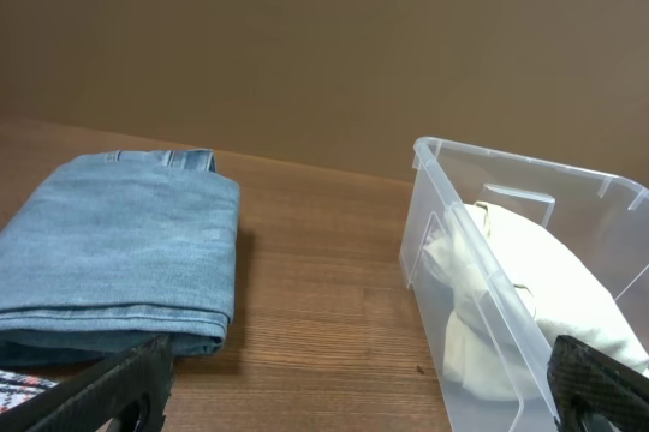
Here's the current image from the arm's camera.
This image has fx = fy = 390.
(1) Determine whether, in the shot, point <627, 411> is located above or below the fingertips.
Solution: In the shot, point <627, 411> is below the fingertips.
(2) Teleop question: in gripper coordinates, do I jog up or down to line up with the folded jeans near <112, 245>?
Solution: Move the gripper down.
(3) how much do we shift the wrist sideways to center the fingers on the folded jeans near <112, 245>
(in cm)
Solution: About 19.1 cm to the left, I think.
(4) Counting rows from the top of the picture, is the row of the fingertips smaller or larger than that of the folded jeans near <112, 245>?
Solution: The row number is larger for the fingertips.
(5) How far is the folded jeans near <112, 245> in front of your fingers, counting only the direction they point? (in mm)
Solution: The folded jeans near <112, 245>: 182 mm.
